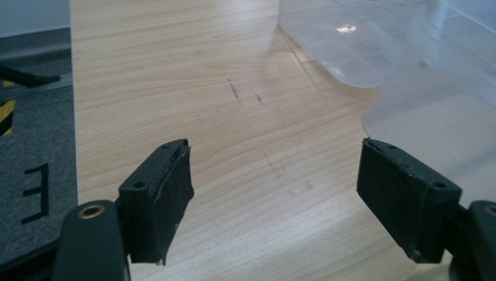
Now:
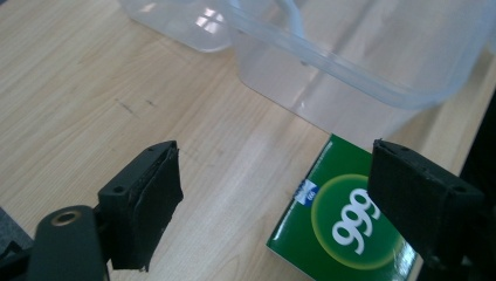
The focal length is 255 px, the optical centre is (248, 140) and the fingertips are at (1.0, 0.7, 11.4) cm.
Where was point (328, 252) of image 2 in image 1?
out of view
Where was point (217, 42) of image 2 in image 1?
[361, 79]
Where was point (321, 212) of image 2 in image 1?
out of view
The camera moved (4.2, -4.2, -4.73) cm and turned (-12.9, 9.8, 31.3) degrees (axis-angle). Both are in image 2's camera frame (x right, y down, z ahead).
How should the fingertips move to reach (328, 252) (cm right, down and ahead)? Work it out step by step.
Same point in image 1: out of view, so can't triangulate
Depth ~ 14.5 cm
Right of the camera = (x - centre x) * depth / focal length = (328 - 248) * 14.5 / 255 = 4.5 cm
Down from the camera = (y - centre y) * depth / focal length = (252 - 140) * 14.5 / 255 = 6.4 cm
From the fingertips = (right, down, depth) - fingertips = (4.5, 6.4, 14.5) - (1.0, 0.7, 11.4) = (3.5, 5.7, 3.1) cm
Between the fingers? no
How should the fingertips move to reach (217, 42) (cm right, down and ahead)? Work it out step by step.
Same point in image 1: (361, 79)
Lens distortion: small
With the camera's turn undone = (361, 79) rotated by (12.9, -9.8, -31.3) degrees = (257, -22)
Disparity in y = -22 - 42 = -64 px
Pixels from centre = -22 - 140 = -162 px
Depth = (focal length * move down - pixels from centre * move ahead) / disparity = (255 * (-4.2) - (-162) * (-4.73)) / (-64) = (-1071 - 766.26) / (-64) = -1837.26 / (-64) = 28.7 cm
Right of the camera = (x - centre x) * depth / focal length = (217 - 248) * 28.7 / 255 = -3.5 cm
Down from the camera = (y - centre y) * depth / focal length = (42 - 140) * 28.7 / 255 = -11.0 cm
From the fingertips = (right, down, depth) - fingertips = (-3.5, -11.0, 28.7) - (1.0, 0.7, 11.4) = (-4.5, -11.7, 17.3) cm
Between the fingers? no
